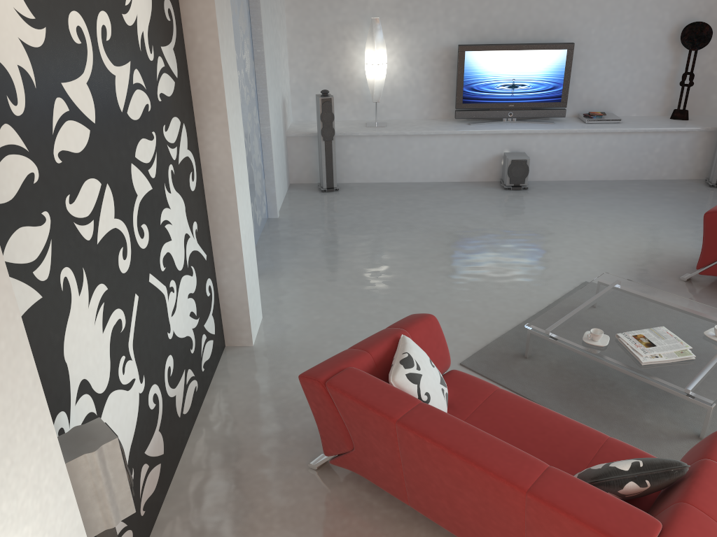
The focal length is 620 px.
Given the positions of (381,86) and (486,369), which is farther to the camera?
(381,86)

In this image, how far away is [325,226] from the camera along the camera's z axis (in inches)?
255

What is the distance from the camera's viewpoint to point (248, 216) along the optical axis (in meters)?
4.33

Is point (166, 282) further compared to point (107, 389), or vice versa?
point (166, 282)

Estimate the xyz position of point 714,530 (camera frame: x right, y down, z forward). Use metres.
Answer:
(1.20, 0.89, 2.10)

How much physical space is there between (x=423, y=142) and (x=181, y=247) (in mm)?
4621

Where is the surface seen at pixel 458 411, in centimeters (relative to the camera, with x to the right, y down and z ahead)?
(51, 73, 316)

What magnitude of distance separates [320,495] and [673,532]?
169cm

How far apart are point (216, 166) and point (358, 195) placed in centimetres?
357

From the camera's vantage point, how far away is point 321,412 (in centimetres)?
298

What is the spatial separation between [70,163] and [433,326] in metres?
2.00

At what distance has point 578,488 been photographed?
2.22 meters

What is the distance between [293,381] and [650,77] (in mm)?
6241

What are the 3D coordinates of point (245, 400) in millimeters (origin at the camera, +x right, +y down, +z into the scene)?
(-708, 827, 3890)

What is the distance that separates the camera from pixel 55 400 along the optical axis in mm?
2113

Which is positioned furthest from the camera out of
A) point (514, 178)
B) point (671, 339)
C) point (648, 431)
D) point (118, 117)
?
point (514, 178)

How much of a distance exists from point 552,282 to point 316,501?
9.83 feet

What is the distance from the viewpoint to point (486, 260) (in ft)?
18.5

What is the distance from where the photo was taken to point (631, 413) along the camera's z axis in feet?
12.1

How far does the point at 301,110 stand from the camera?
26.2 feet

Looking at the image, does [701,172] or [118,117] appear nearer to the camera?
[118,117]

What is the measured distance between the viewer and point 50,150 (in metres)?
2.09

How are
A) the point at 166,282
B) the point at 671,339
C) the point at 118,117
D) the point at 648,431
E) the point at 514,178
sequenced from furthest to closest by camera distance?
the point at 514,178 > the point at 671,339 > the point at 648,431 > the point at 166,282 > the point at 118,117
